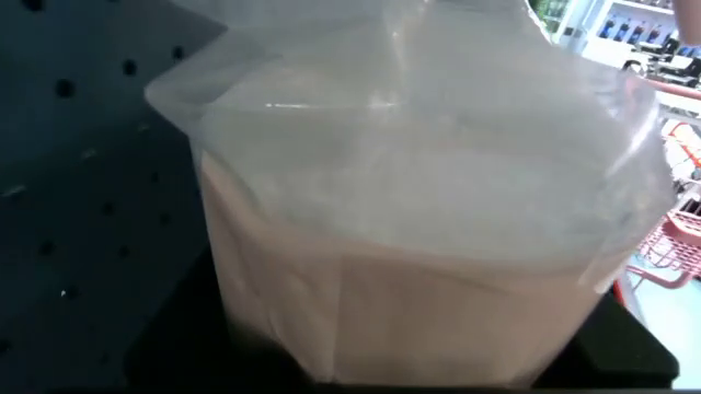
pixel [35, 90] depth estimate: 4.4 inches
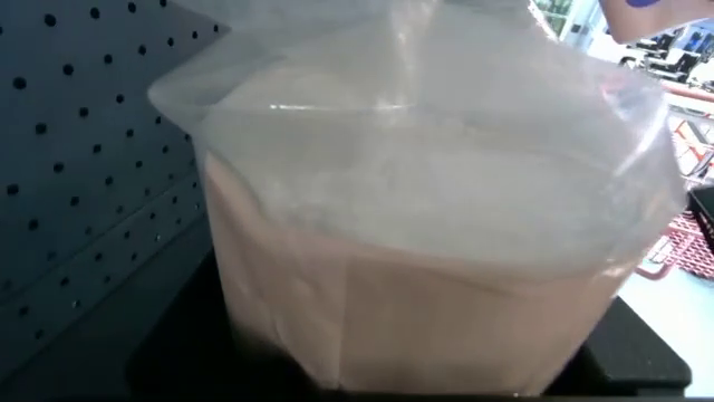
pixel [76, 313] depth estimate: 10.1 inches
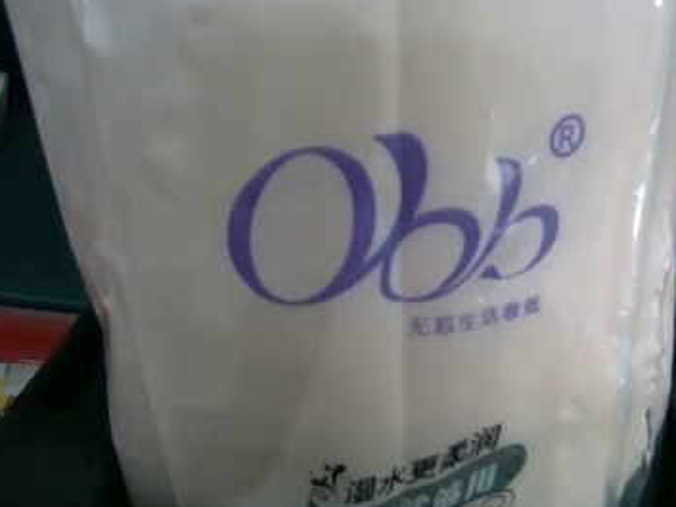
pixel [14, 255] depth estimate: 14.5 inches
